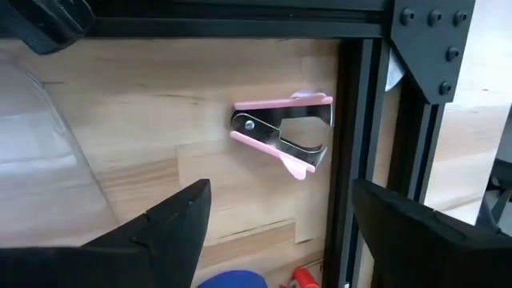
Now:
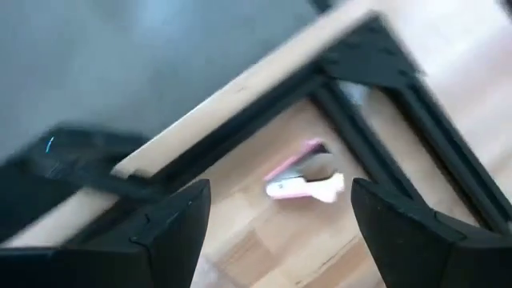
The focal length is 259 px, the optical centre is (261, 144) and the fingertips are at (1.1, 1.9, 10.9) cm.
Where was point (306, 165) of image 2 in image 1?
[291, 119]
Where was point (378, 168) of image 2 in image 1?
[357, 167]
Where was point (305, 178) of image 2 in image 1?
[281, 134]
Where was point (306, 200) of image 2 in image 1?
[270, 159]
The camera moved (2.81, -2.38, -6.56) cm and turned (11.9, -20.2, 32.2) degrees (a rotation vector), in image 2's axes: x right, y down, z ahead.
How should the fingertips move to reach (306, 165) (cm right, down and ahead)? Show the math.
In image 1: (291, 119)
Lens distortion: small
With the camera's turn undone = (291, 119) rotated by (-11.9, 20.2, -32.2) degrees = (381, 131)
Parallax in x = 381 - 306 = 75 px
Pixels from centre = 381 - 261 = 120 px
Depth = (focal length * move right - pixels from centre * move ahead) / parallax = (259 * 2.81 - 120 * (-6.56)) / 75 = (727.79 - (-787.2)) / 75 = 1514.99 / 75 = 20.2 cm
Right of the camera = (x - centre x) * depth / focal length = (306 - 261) * 20.2 / 259 = 3.5 cm
Down from the camera = (y - centre y) * depth / focal length = (165 - 144) * 20.2 / 259 = 1.6 cm
Offset = (right, down, depth) - fingertips = (3.5, 1.6, 20.2) - (1.1, 1.9, 10.9) = (2.4, -0.3, 9.3) cm
If I closed now, would that point be between the fingertips? no
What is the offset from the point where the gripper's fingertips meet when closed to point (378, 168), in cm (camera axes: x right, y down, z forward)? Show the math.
In image 1: (357, 167)
Lens distortion: small
With the camera's turn undone = (357, 167) rotated by (-11.9, 20.2, -32.2) degrees = (494, 133)
Parallax in x = 494 - 378 = 116 px
Pixels from centre = 494 - 261 = 233 px
Depth = (focal length * move right - pixels from centre * move ahead) / parallax = (259 * 2.81 - 233 * (-6.56)) / 116 = (727.79 - (-1528.48)) / 116 = 2256.27 / 116 = 19.5 cm
Right of the camera = (x - centre x) * depth / focal length = (378 - 261) * 19.5 / 259 = 8.8 cm
Down from the camera = (y - centre y) * depth / focal length = (168 - 144) * 19.5 / 259 = 1.8 cm
Offset = (right, down, depth) - fingertips = (8.8, 1.8, 19.5) - (1.1, 1.9, 10.9) = (7.7, -0.1, 8.6) cm
If I closed now, would that point be between the fingertips? no
